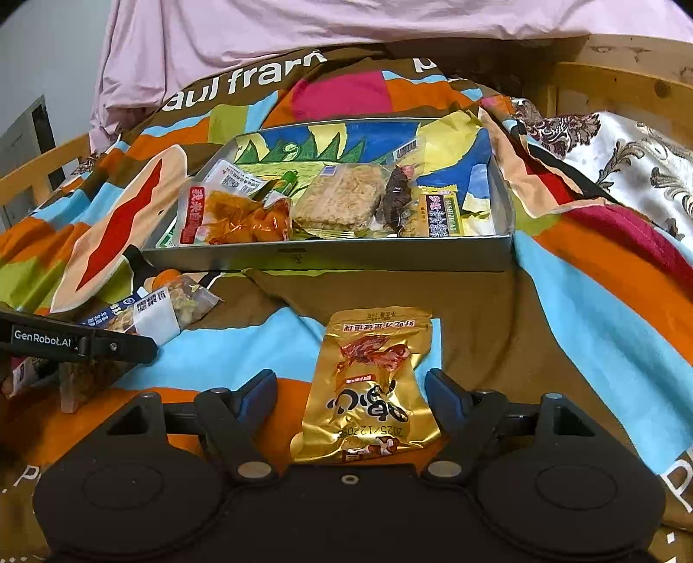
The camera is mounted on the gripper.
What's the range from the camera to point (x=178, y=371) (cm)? 18.7 cm
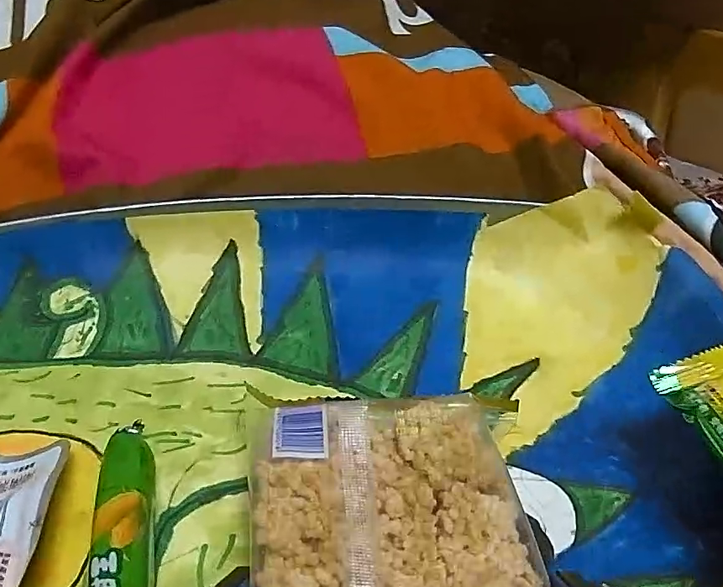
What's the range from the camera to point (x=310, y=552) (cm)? 13.3 cm
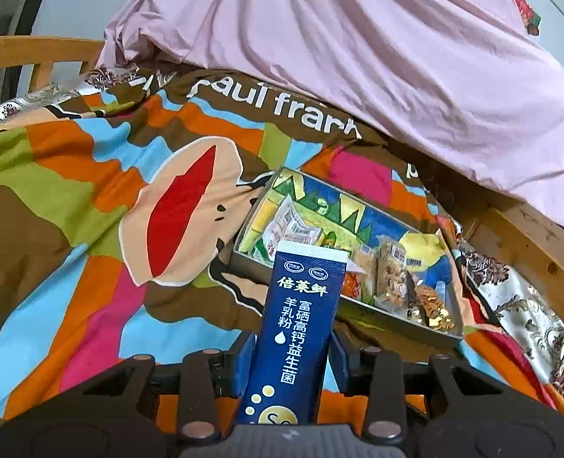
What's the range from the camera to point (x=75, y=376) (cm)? 16.1 cm
